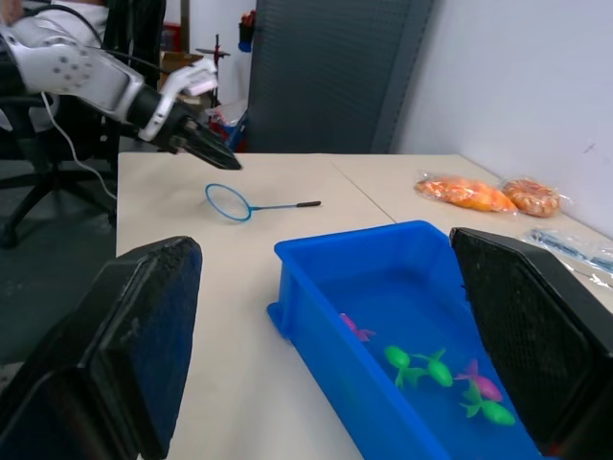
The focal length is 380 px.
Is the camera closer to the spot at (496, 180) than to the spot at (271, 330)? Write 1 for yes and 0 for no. 0
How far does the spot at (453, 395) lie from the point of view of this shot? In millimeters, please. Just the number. 295
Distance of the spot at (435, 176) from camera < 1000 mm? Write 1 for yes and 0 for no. 1
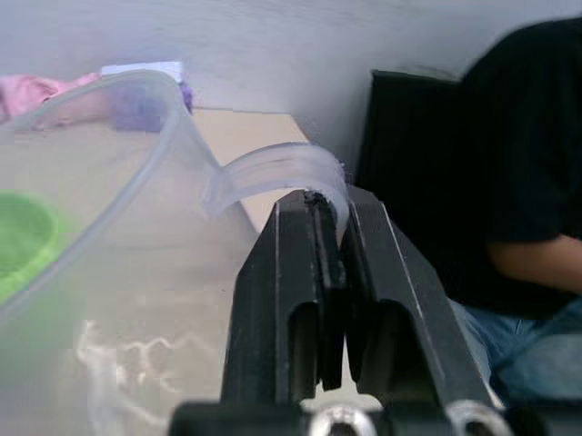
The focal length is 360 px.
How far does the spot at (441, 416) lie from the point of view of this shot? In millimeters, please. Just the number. 52
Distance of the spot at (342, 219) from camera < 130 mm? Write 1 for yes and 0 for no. 1
